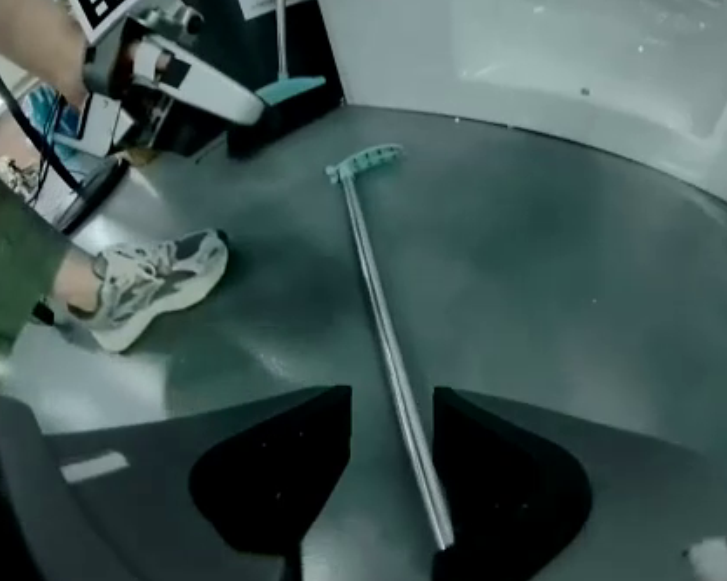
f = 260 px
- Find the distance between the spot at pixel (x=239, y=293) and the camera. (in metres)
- Roughly 0.319 metres.
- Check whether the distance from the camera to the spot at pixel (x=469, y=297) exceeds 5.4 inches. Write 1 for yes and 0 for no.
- 1
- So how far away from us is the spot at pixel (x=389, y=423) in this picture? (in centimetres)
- About 20.8 centimetres from the camera.
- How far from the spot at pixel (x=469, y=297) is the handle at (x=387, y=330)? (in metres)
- Around 0.088 metres, point to point.
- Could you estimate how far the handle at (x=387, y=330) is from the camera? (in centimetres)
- Estimated at 24.8 centimetres.
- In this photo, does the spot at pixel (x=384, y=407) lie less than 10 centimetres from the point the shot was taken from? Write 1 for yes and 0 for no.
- 0
